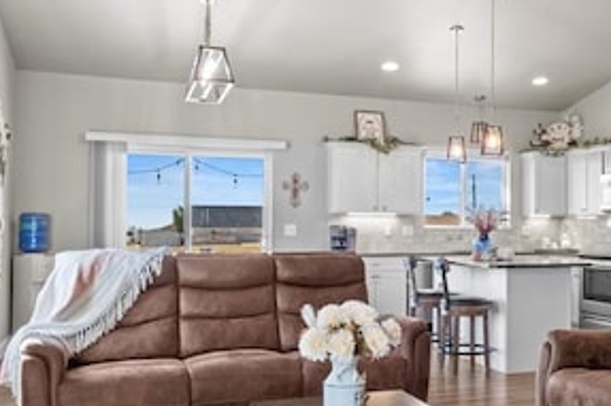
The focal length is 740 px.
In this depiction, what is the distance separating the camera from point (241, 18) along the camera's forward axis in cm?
704

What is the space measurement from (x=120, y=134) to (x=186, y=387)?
4852mm

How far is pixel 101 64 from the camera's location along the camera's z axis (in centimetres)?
803

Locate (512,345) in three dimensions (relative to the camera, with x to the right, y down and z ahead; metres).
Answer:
(1.66, 1.15, 5.74)

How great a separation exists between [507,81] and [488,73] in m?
0.36

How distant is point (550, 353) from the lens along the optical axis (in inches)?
141

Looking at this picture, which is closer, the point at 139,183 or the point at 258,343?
the point at 258,343

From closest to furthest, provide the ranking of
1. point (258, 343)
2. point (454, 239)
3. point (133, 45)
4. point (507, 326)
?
point (258, 343), point (507, 326), point (133, 45), point (454, 239)

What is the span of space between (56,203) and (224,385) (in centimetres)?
481

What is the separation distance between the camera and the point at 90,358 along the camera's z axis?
13.7ft

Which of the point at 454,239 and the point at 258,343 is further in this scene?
the point at 454,239

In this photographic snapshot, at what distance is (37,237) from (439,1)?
176 inches

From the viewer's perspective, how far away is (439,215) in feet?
29.7

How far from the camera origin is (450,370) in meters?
5.82

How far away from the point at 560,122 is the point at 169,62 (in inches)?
189

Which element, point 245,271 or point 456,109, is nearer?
point 245,271

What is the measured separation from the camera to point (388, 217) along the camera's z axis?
350 inches

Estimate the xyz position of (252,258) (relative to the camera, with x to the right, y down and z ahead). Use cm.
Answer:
(-31, 34, 466)

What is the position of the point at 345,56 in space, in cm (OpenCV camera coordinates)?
(45, -153, 782)

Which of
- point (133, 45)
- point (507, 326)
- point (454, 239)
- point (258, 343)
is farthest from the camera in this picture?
point (454, 239)

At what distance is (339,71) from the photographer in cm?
818

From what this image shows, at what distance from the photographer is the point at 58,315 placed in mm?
4275

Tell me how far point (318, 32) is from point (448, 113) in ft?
8.07
